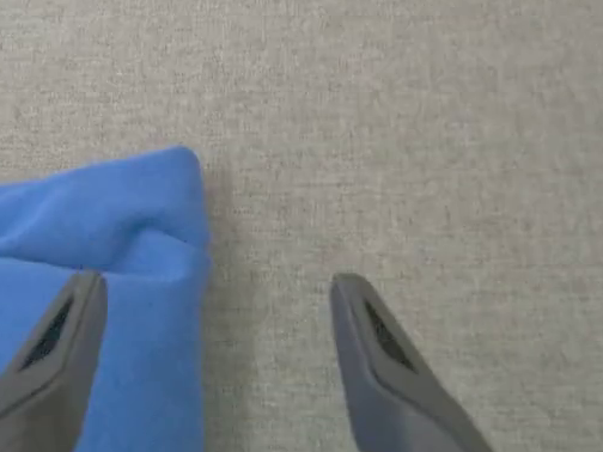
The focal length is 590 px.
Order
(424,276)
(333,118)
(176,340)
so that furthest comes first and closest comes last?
(333,118), (424,276), (176,340)

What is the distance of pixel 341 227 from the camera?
184 mm

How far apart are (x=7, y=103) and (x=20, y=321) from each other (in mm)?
106

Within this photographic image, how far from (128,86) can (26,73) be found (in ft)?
0.146

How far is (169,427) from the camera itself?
14.5 centimetres

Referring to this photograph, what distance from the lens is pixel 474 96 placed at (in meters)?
0.200

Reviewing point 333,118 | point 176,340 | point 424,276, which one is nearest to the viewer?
point 176,340

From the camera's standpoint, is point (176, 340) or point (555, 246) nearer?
point (176, 340)

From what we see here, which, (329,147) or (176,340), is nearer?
(176,340)

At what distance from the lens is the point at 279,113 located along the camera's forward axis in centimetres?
20.2

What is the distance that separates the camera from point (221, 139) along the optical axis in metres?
0.198

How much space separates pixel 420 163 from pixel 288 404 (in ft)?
0.275

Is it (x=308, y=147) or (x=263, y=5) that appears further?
(x=263, y=5)

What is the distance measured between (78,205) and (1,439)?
100 mm

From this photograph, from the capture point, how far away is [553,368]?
0.548ft

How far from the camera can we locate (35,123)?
206mm

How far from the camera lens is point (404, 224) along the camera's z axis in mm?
183

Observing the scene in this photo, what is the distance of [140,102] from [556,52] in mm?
142

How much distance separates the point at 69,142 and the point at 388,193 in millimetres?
111

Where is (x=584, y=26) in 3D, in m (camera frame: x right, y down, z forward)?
(0.094, -0.067, 0.211)

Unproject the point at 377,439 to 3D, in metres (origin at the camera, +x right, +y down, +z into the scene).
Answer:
(0.010, 0.030, 0.085)

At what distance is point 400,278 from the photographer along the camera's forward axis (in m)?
0.177

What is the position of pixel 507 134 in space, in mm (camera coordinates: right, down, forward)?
(63, -29, 194)
